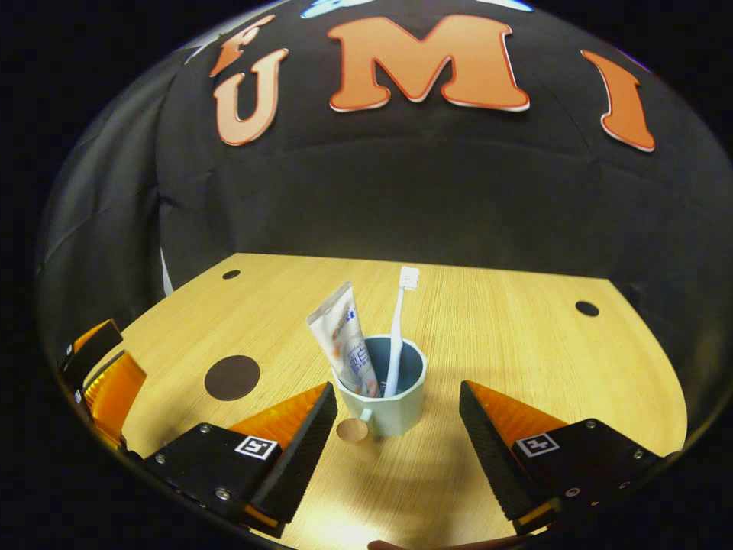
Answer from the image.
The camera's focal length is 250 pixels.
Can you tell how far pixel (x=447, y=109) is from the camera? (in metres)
0.295 metres
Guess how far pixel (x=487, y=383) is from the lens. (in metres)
0.229 metres
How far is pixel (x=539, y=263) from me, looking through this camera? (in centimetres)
40.3 centimetres
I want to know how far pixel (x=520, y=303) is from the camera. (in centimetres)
35.1 centimetres
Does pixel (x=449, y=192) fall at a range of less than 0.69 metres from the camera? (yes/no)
Yes
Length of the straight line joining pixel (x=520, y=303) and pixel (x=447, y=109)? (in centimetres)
39.5 centimetres
